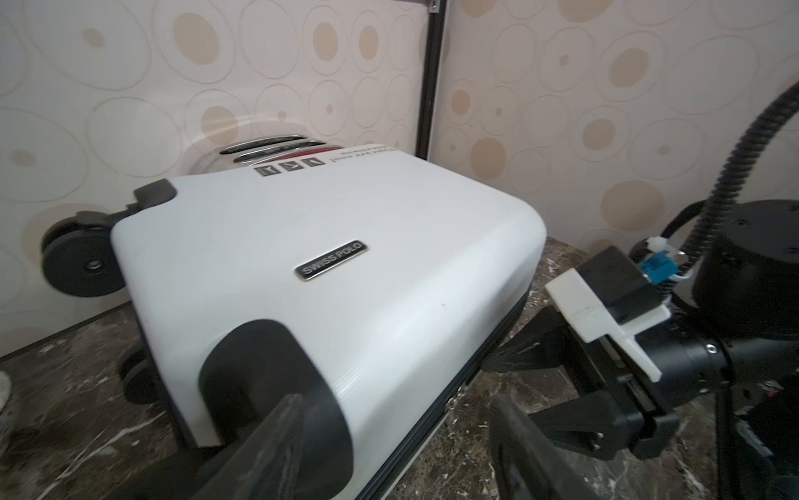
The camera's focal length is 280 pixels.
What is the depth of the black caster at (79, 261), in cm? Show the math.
Physical size: about 6.4 cm
Edge pixels: (70, 217), (87, 296)
Size in the image = sqrt((87 - 70)^2 + (296 - 217)^2) = 81 px
Depth = focal length * physical size / size in the image = 280 * 6.4 / 81 = 22.1 cm
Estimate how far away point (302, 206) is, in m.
0.240
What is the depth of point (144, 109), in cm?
39.3
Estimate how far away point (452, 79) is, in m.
0.746
